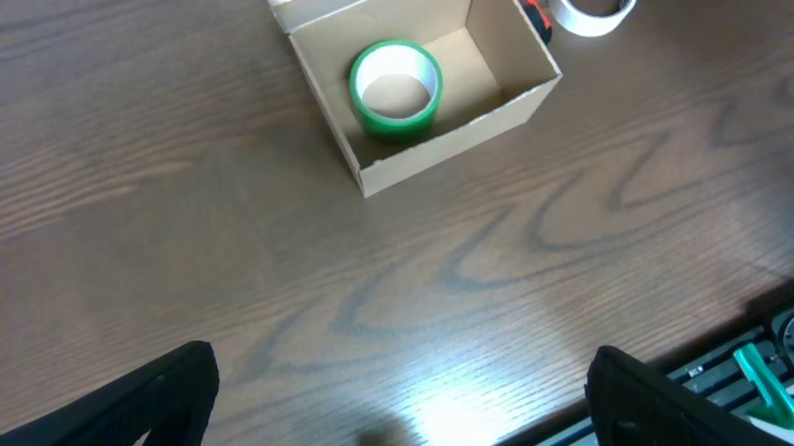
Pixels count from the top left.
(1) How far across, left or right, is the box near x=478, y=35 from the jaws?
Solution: 8.4cm to the right
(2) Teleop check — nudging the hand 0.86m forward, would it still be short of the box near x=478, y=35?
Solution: no
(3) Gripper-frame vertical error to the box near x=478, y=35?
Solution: 6.4cm up
